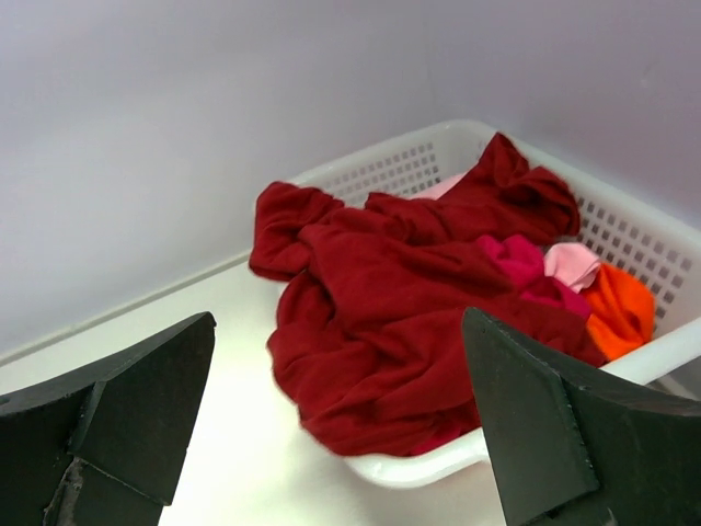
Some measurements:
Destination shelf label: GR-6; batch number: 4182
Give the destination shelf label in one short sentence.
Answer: The destination shelf label is GR-6.
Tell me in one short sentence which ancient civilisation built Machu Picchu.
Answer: Machu Picchu was built by the Inca civilisation.
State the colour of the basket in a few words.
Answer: White
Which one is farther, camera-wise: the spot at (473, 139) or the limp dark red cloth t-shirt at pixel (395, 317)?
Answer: the spot at (473, 139)
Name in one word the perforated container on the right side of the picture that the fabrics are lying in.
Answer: Basket
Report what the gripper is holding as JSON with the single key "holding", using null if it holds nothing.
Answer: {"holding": null}
